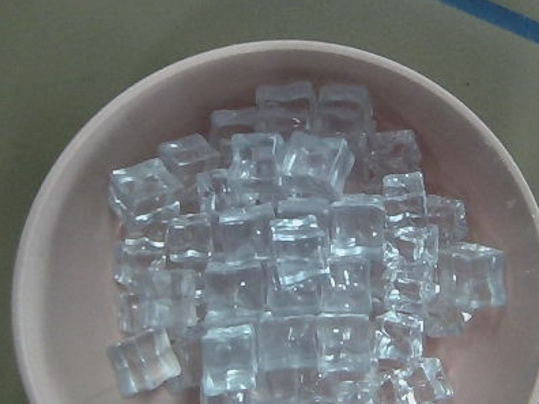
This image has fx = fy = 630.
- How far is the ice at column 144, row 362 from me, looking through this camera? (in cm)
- 28.4 cm
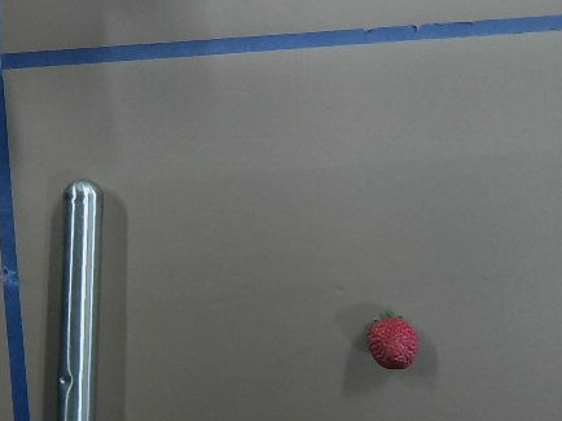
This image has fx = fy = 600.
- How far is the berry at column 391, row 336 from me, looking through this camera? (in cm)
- 35.7 cm
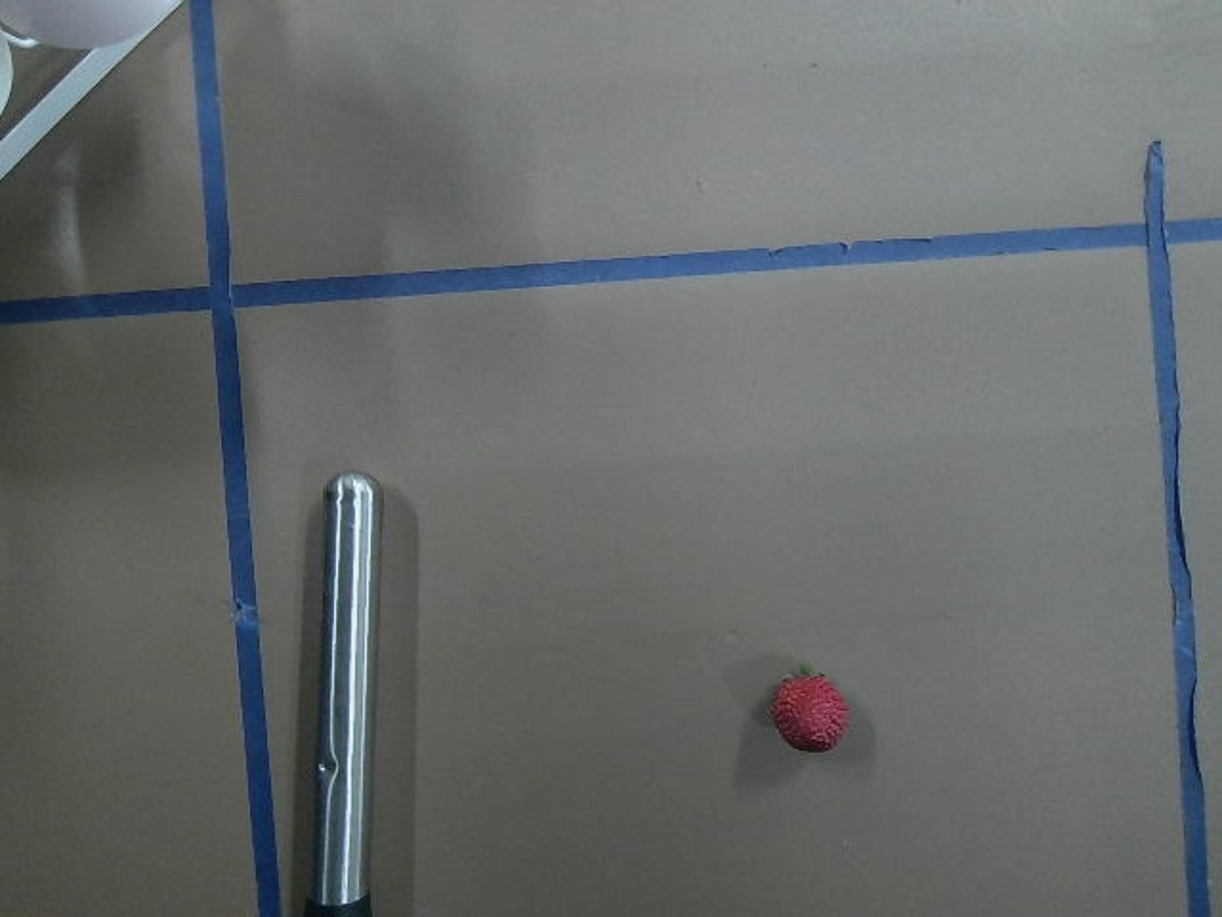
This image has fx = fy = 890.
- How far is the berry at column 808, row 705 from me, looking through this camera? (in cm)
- 35.4 cm
